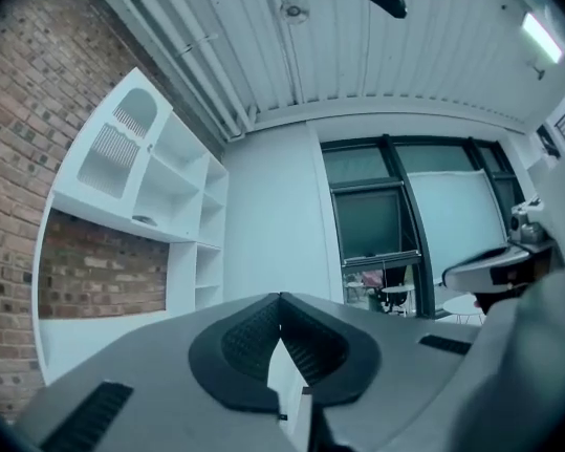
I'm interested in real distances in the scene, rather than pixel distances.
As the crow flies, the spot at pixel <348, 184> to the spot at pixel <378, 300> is 1.27 m.
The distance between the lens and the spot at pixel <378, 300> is 1.42 m.
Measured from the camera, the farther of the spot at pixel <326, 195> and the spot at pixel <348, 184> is the spot at pixel <348, 184>.
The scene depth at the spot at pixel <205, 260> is 1.06 m.
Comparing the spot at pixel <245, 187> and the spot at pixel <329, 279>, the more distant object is the spot at pixel <245, 187>.
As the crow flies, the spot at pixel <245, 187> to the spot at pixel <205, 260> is 0.82 m.
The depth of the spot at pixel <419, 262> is 1.25 m.
